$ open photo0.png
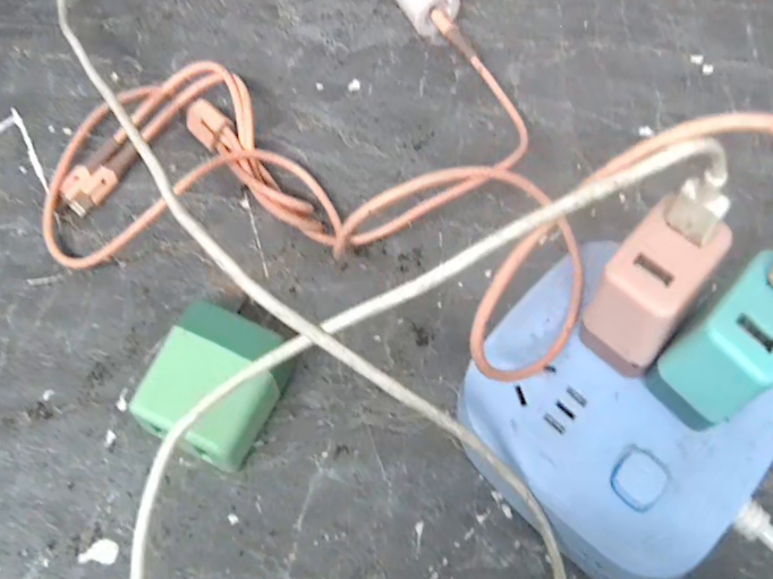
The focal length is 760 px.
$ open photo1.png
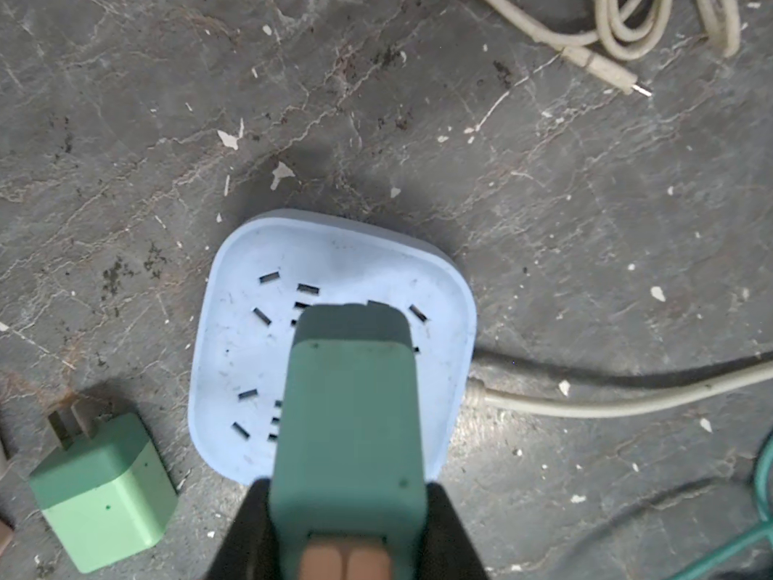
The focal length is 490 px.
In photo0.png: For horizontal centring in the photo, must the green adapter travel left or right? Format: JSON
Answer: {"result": "right"}
